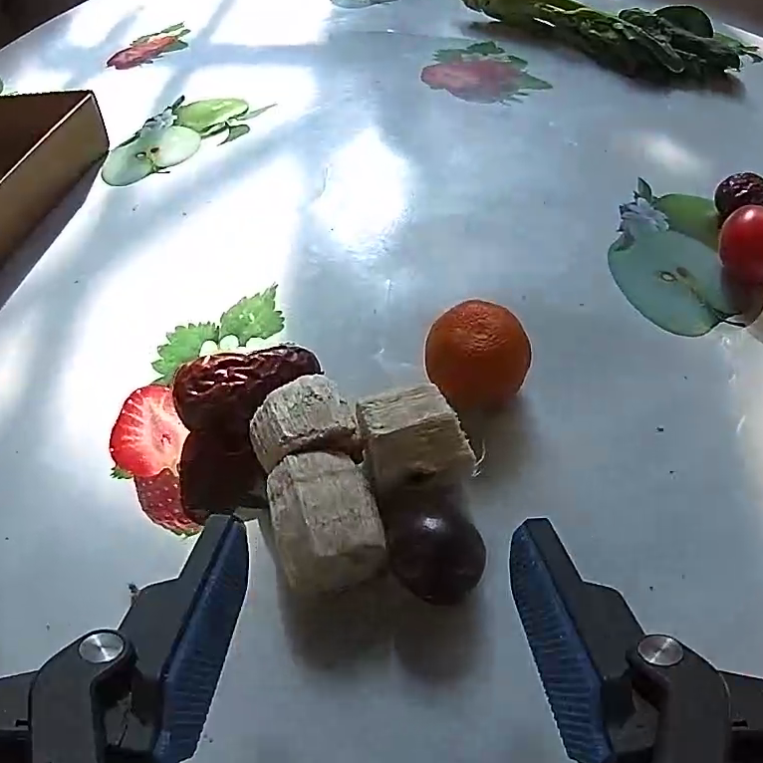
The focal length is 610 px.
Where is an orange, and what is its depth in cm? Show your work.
Pixel: (477, 353)
Edge pixels: (439, 316), (517, 394)
Apparent size = √((517 - 439)² + (394 - 316)²) = 110 px
Physical size ≈ 3.2 cm
Distance from the camera = focal length × physical size / apparent size = 610 × 3.2 / 110 = 17.7 cm
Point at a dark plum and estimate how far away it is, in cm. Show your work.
Pixel: (435, 540)
Edge pixels: (428, 490), (443, 604)
Apparent size = √((443 - 428)² + (604 - 490)²) = 115 px
Physical size ≈ 2.8 cm
Distance from the camera = focal length × physical size / apparent size = 610 × 2.8 / 115 = 14.9 cm
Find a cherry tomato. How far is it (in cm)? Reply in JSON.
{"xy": [754, 243], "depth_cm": 19.0}
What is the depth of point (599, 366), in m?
0.188
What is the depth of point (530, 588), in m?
0.100
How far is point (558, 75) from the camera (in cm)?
31.4
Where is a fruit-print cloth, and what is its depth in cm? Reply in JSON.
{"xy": [733, 529], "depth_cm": 14.9}
